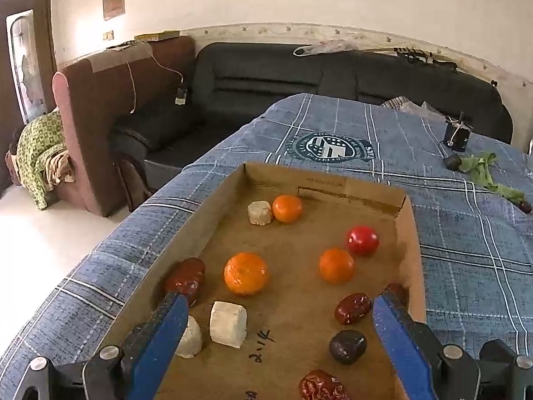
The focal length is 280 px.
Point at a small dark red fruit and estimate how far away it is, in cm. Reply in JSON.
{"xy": [363, 240], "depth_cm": 25.4}
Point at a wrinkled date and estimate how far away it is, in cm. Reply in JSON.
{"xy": [323, 394], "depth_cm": 14.1}
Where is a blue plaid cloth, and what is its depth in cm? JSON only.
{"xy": [498, 266], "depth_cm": 25.4}
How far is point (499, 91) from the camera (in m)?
1.096
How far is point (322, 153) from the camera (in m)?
0.441
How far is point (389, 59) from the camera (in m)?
1.163
